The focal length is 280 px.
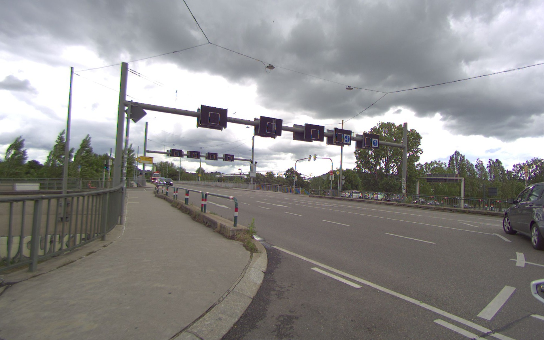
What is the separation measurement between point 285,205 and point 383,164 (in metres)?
63.6

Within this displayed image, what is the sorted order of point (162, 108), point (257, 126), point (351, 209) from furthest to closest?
1. point (257, 126)
2. point (162, 108)
3. point (351, 209)

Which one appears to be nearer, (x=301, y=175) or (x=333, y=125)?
(x=333, y=125)

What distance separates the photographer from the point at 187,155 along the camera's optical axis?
1966 inches

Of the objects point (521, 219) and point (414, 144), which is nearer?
point (521, 219)

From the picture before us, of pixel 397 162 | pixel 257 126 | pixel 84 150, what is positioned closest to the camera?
pixel 257 126

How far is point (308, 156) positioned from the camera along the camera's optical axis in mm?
48281

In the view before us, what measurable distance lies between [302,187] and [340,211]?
144 feet

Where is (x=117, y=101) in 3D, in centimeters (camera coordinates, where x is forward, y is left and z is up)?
(1626, 911, 396)

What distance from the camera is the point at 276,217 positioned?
10343mm

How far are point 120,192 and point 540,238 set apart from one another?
1024 cm

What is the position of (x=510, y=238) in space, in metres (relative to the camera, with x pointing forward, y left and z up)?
(7.46, -6.34, -1.72)

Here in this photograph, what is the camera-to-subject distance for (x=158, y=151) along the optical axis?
47.2 meters

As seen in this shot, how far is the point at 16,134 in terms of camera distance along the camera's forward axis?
115 ft

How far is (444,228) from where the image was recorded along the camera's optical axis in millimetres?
8968

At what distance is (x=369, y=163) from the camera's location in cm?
7183

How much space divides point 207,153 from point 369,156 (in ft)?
130

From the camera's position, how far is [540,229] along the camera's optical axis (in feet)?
20.4

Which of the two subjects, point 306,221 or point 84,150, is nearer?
point 306,221

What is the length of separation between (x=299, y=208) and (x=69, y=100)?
86.6ft

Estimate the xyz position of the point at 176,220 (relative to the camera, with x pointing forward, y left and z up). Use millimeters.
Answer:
(8404, 2928, -1406)

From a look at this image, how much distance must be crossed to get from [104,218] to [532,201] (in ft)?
30.8

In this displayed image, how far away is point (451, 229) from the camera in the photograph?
879 centimetres
